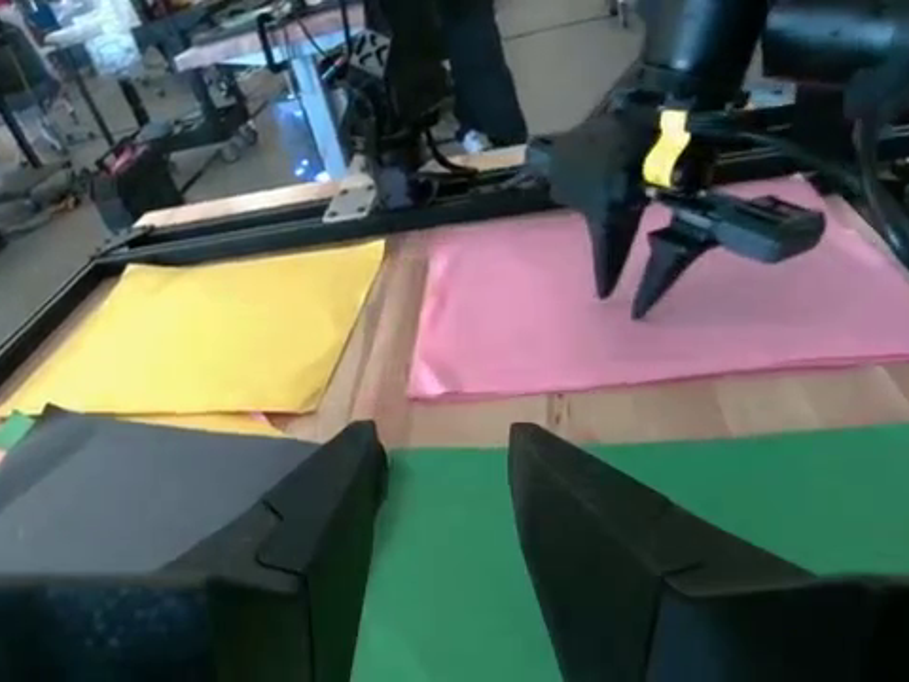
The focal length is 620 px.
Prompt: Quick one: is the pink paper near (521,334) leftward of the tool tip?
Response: No

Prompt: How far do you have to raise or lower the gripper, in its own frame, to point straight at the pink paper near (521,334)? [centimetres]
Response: The gripper should go 8.7 cm down.

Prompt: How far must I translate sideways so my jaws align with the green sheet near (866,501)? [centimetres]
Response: I'd say 20.7 cm to the right.

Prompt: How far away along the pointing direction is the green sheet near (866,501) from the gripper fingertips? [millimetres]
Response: Around 143 mm to go.

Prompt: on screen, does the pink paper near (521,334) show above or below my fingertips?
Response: In the picture, the pink paper near (521,334) is above the fingertips.

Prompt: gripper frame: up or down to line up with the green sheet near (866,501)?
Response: You'd move down.

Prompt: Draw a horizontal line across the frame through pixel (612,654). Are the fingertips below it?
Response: No.

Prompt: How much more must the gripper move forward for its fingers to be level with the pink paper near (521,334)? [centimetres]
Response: 32.2 cm from the fingertips.

